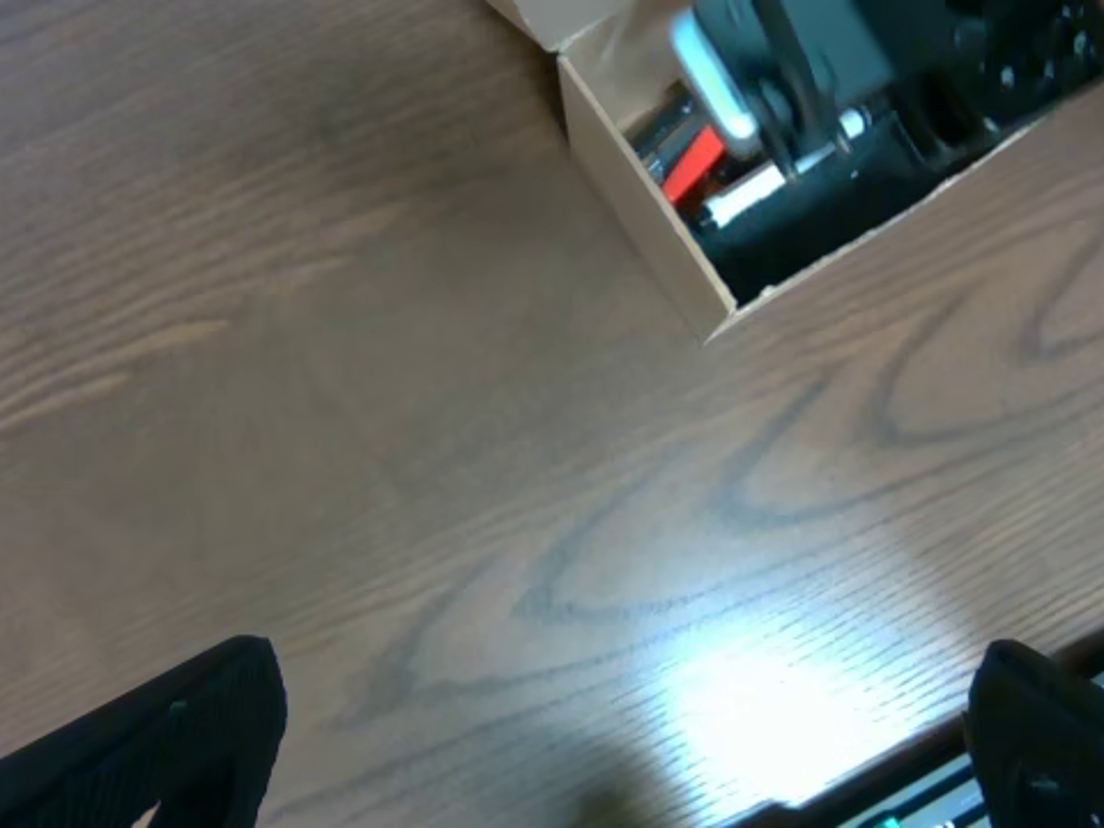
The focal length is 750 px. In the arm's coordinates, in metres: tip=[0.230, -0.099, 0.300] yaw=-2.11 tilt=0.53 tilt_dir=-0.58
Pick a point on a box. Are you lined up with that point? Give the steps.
Box: pixel (606, 35)
Spot straight below the gripper: (602, 520)
Error right in the picture ≈ -0.001 m
Error up in the picture ≈ 0.217 m
Picture right, in the arm's axes = (cos(yaw), sin(yaw)) = (cos(-2.11), sin(-2.11)) = (-0.513, -0.858)
Picture up, in the arm's axes = (-sin(yaw), cos(yaw)) = (0.858, -0.513)
Move = error right × picture right + error up × picture up = -0.001 × (-0.513, -0.858) + 0.217 × (0.858, -0.513) = (0.187, -0.110) m
Goal = tip + move = (0.230, -0.099) + (0.187, -0.110) = (0.417, -0.209) m
Length of the move = √(0.187² + (-0.110)²) = 0.217 m
Lined up (within 0.02 m)? 0.217 ≥ 0.02, so no
